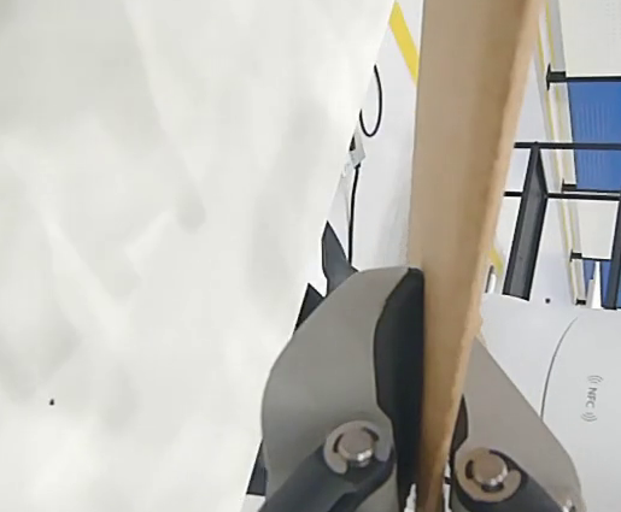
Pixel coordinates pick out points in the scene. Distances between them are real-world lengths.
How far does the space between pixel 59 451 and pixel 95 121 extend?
13.8cm

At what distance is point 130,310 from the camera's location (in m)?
0.288

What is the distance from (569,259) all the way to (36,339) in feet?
14.054

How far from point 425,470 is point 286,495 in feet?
0.106

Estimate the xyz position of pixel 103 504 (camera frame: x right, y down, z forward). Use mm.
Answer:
(-95, 114, 273)

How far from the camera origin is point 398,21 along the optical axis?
6.286ft

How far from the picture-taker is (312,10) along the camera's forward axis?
1.355ft

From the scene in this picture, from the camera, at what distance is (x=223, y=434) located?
0.351m

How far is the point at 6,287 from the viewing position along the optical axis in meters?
0.234

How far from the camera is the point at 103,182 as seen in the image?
10.65 inches

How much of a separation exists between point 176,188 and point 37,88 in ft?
0.270

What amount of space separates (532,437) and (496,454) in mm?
10

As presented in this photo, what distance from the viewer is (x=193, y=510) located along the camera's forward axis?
0.327m

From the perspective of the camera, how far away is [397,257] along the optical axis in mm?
2035

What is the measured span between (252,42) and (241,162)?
0.226 feet

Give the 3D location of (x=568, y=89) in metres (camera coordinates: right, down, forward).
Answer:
(1.656, -1.095, 3.615)

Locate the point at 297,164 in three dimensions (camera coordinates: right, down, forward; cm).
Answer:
(-0.8, -6.1, 41.0)

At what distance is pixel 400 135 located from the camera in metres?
1.976
